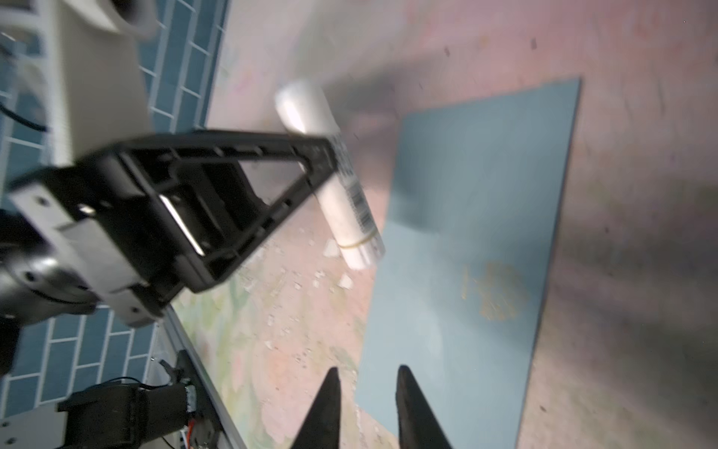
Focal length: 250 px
The lateral offset of the white glue stick at x=343, y=207 from the gripper fingertips is 0.9 centimeters to the left.
The approach-axis offset between the TCP and the white glue stick at x=343, y=207 is 6.1 centimeters.
